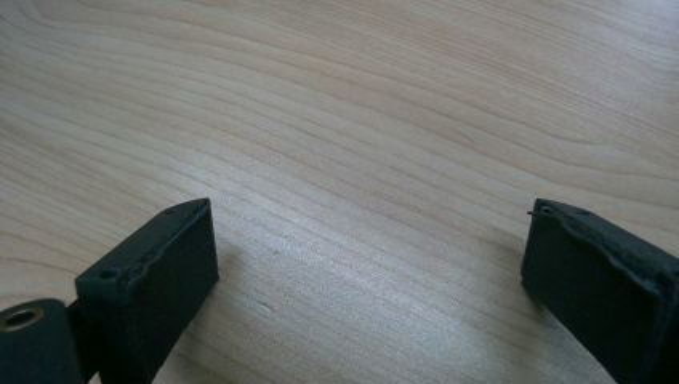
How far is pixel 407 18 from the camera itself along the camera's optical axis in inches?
5.85

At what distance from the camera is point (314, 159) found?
0.117 m

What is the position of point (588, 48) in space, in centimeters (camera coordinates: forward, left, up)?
(14.0, -10.1, 5.8)

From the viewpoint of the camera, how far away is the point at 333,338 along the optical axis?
9.1cm

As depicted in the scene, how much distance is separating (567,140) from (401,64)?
2.57 inches

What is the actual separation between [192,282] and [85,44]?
0.129 metres

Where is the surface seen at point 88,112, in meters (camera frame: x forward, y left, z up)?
(0.126, 0.091, 0.029)

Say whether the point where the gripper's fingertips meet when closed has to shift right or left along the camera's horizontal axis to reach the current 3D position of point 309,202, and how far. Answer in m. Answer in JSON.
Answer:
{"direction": "left", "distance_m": 0.018}

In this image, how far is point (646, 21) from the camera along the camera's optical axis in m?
0.147

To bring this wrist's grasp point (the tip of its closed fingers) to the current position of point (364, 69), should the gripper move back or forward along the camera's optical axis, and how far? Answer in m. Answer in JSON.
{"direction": "forward", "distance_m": 0.023}

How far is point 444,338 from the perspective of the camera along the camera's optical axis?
9.1 centimetres

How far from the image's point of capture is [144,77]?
0.134m

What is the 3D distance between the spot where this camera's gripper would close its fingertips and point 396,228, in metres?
0.012

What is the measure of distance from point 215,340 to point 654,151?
15.1 cm

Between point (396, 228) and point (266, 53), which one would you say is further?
point (266, 53)

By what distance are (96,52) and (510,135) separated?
163 mm

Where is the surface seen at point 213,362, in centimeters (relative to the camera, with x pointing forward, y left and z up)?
(8.9, 3.2, -4.4)

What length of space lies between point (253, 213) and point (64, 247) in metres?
0.057

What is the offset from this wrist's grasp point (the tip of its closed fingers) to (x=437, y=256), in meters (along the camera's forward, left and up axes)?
(-0.011, -0.020, -0.012)

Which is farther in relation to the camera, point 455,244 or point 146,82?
point 146,82

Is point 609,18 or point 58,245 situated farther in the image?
point 609,18

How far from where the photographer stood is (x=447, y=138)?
0.393ft

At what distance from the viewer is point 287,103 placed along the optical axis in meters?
0.128

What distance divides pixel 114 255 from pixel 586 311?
88 mm

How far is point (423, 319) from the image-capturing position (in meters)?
0.093
